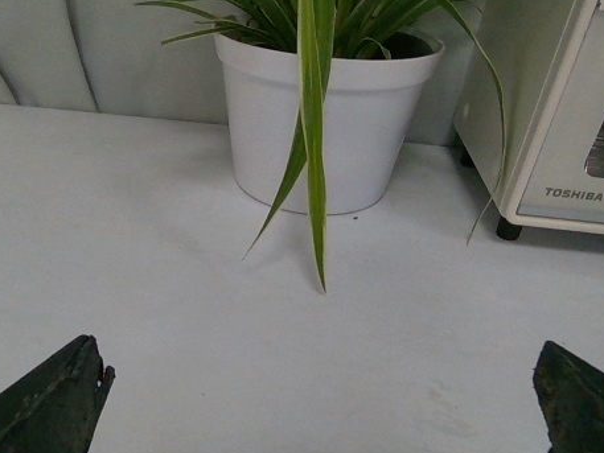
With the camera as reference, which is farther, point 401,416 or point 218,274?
point 218,274

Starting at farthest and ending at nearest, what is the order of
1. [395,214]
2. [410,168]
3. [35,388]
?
[410,168] > [395,214] > [35,388]

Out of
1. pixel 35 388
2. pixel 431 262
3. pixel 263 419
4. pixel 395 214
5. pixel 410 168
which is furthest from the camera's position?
pixel 410 168

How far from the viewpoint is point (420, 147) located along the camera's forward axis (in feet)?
1.97

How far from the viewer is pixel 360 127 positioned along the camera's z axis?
0.39 m

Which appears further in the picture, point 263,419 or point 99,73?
point 99,73

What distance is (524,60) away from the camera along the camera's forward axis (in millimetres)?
392

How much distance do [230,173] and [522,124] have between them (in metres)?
0.25

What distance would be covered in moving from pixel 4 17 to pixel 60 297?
1.235ft

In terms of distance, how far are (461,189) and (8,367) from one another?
1.345 ft

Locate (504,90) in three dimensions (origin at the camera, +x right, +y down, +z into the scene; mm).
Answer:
(154, -104, 422)

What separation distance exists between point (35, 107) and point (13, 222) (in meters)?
0.27

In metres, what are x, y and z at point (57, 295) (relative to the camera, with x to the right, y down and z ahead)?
(-0.154, 0.043, 0.320)

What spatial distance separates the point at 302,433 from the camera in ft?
0.81

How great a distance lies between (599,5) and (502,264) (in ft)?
0.57

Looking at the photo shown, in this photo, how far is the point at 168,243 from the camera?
38.1 centimetres

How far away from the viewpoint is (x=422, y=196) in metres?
0.49

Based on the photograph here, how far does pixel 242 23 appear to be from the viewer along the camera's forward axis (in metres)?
0.47

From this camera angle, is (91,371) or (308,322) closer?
(91,371)

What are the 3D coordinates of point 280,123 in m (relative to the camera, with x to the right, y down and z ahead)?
(-0.016, -0.075, 0.392)

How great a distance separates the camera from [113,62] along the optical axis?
0.57 meters

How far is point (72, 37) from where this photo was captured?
548 millimetres

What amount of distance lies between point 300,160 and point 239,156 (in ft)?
0.50
